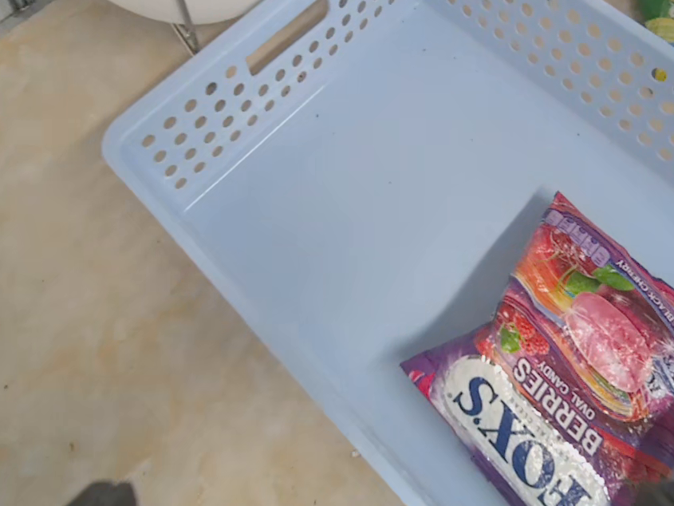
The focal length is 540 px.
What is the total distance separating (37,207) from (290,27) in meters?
0.199

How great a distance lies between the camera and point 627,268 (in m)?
0.289

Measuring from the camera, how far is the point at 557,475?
0.258 meters

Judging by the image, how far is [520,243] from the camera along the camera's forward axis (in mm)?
322

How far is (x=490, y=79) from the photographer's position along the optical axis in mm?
357

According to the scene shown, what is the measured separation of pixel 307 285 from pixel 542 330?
133 mm

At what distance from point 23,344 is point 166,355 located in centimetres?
8.6

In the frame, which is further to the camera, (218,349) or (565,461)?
(218,349)

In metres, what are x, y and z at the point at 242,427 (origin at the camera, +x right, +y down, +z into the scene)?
(-0.050, 0.087, 0.308)

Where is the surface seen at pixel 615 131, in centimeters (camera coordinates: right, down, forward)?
(17.9, -7.4, 32.8)

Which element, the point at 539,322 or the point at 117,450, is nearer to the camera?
the point at 539,322

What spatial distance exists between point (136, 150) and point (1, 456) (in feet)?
0.569

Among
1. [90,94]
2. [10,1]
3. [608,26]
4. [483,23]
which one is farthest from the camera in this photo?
[10,1]

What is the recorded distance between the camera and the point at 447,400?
0.273 metres

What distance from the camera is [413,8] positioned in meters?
0.376

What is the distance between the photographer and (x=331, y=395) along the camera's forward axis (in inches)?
9.13

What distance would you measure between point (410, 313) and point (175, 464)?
148 millimetres

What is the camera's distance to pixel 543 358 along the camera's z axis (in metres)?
0.273

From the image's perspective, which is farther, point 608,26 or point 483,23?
point 483,23

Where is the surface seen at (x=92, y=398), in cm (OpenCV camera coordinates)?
(-13.6, 7.4, 32.0)

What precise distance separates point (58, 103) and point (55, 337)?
0.156 metres

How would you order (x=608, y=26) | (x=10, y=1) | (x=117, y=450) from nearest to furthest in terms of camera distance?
(x=608, y=26) → (x=117, y=450) → (x=10, y=1)

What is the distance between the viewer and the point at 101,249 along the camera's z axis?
1.133 feet
